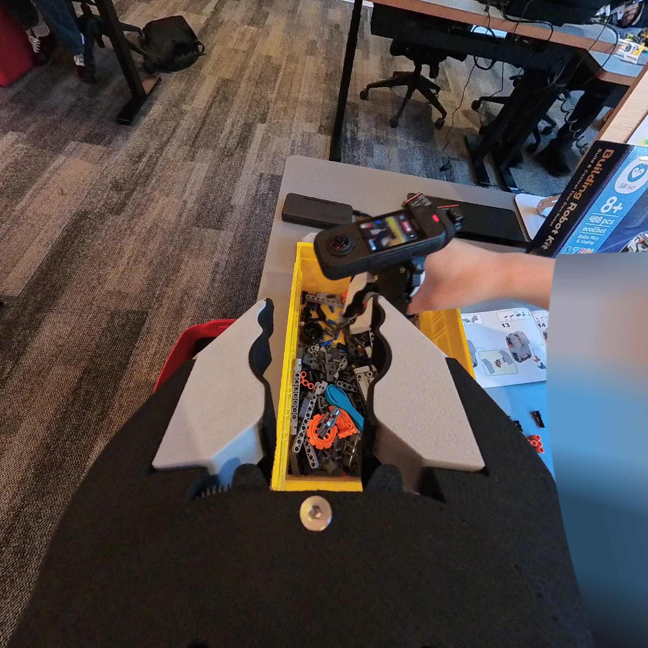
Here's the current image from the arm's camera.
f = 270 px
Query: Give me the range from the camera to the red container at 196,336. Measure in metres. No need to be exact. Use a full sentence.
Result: In camera coordinates, the red container at 196,336 has a depth of 0.92 metres.
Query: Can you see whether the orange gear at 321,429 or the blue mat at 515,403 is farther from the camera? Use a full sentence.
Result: In terms of distance to the camera, between the orange gear at 321,429 and the blue mat at 515,403 the larger belongs to the blue mat.
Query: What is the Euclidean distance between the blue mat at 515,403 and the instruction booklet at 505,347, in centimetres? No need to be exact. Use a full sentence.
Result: The 3D distance between the blue mat at 515,403 and the instruction booklet at 505,347 comes to 9 centimetres.
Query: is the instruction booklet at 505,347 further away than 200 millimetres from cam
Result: yes
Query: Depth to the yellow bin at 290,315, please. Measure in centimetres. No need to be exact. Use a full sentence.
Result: In this image, the depth of the yellow bin at 290,315 is roughly 31 centimetres.
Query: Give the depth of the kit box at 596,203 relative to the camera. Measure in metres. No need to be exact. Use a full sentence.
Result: The camera is separated from the kit box at 596,203 by 0.39 metres.
